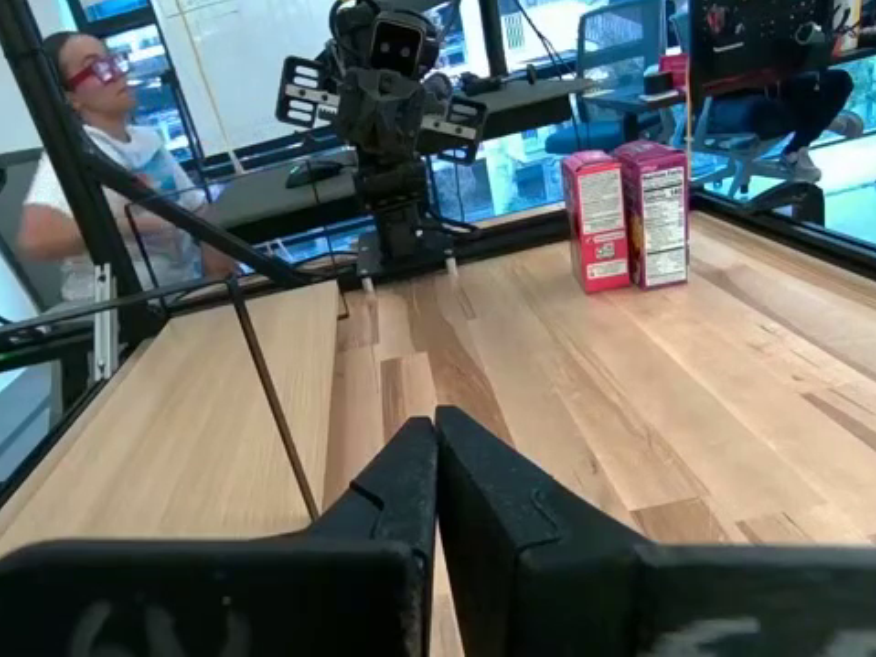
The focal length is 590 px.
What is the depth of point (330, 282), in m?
0.67
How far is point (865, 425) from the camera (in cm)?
33.4
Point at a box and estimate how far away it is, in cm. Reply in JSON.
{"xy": [591, 171], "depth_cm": 53.7}
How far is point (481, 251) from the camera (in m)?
0.76
